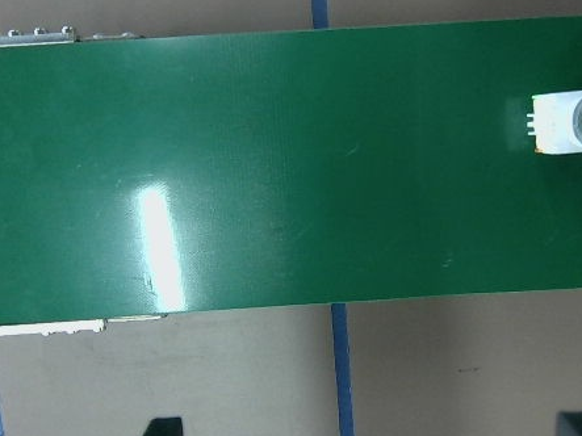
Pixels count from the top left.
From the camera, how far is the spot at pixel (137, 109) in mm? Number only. 333
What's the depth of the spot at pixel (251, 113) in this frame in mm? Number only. 332
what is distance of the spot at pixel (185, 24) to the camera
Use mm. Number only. 390
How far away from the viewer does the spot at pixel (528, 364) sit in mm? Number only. 415
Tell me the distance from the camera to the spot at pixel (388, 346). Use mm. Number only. 416
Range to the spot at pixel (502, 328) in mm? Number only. 412
